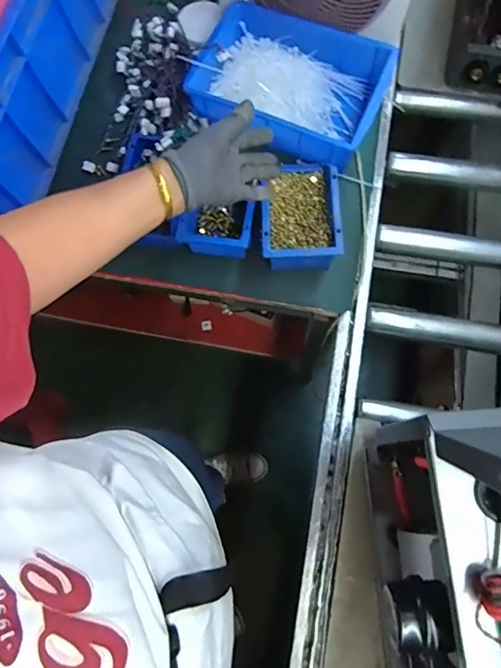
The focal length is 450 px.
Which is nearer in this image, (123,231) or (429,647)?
(429,647)

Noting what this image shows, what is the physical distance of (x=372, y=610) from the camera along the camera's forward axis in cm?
59.9

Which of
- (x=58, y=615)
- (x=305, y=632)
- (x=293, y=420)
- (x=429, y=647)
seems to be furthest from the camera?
(x=293, y=420)

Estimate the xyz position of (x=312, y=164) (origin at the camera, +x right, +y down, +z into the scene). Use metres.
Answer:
(0.102, -0.278, 0.721)

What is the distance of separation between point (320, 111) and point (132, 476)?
2.094 feet

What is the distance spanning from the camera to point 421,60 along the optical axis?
2.762 feet

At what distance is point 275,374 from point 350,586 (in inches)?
31.07

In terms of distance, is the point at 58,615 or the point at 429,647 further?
the point at 429,647

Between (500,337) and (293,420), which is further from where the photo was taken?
(293,420)

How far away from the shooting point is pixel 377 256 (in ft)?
3.37

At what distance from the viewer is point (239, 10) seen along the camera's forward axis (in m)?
0.75

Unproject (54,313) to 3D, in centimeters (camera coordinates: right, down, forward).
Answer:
(-48.2, -5.3, 113.1)

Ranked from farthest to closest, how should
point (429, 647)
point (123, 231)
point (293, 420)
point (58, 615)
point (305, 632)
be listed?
point (293, 420) > point (305, 632) > point (123, 231) > point (429, 647) > point (58, 615)

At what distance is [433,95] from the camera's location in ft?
2.65

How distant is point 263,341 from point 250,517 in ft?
1.84

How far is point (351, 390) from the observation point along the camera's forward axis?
0.68 meters

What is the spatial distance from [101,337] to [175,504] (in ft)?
3.11

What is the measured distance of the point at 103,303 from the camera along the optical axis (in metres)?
1.14

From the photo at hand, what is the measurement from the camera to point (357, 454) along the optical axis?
659 millimetres

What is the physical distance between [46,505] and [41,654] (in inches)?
2.79

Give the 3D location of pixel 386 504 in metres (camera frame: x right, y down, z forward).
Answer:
(0.190, 0.236, 0.634)

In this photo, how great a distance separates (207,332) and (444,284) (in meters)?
0.57

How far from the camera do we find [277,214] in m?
0.67
